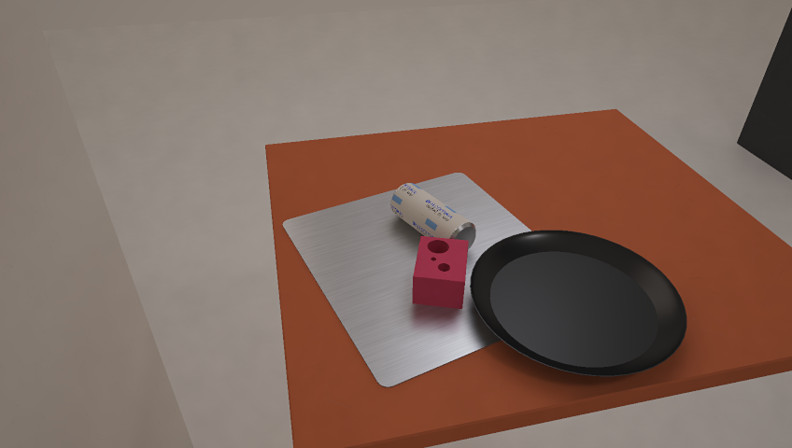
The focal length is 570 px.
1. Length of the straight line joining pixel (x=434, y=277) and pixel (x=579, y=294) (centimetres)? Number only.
19.0
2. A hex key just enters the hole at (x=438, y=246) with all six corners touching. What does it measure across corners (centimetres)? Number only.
2.8
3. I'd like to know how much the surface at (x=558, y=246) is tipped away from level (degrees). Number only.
29
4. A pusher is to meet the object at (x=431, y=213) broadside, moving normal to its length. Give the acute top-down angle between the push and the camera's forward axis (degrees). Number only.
52
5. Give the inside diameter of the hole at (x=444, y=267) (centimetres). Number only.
1.6
